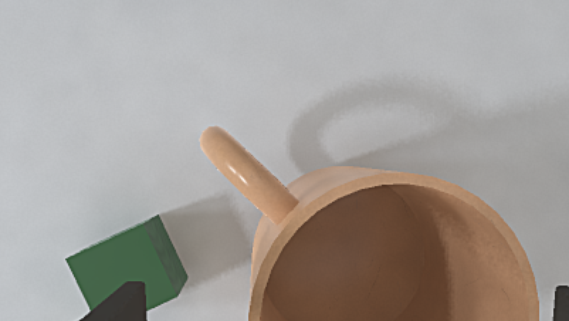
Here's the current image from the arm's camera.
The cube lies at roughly 19.1 cm from the camera.
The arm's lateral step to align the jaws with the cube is 7.8 cm left.
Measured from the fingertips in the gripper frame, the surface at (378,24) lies 1.8 cm right, 8.4 cm up and 11.1 cm forward.
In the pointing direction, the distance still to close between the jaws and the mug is 9.0 cm.
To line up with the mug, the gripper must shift right.
